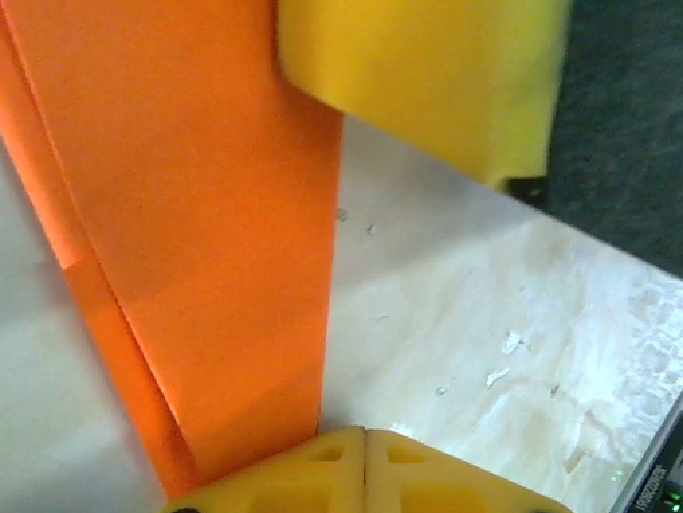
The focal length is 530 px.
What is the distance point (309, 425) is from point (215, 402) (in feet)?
0.067

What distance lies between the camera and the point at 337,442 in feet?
0.275

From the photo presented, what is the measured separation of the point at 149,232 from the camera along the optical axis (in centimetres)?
6.1

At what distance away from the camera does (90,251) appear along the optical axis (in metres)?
0.057

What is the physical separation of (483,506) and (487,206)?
6.7 centimetres

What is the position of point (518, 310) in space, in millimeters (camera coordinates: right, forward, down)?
(47, 137, 14)

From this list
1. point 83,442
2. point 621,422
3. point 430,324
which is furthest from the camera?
point 621,422

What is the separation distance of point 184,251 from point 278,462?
35 millimetres

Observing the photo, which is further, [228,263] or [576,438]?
[576,438]

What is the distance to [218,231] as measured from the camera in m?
0.067

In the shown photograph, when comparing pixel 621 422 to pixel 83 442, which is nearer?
pixel 83 442

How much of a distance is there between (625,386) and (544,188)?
0.229 metres

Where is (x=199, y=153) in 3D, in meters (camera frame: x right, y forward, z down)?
(-0.017, 0.063, -0.012)

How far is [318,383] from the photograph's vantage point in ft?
0.284

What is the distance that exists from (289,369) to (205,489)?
2.0 centimetres

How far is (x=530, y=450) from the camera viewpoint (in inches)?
6.40

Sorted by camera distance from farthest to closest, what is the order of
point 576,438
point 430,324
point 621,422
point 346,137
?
point 621,422, point 576,438, point 430,324, point 346,137

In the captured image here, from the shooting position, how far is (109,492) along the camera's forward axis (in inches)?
2.53

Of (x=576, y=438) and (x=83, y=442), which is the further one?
(x=576, y=438)

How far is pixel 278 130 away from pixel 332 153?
0.010 meters

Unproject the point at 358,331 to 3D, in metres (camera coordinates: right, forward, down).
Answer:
(0.003, 0.092, 0.013)

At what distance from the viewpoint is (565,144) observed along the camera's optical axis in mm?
43

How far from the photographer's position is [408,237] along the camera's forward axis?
9.7 centimetres
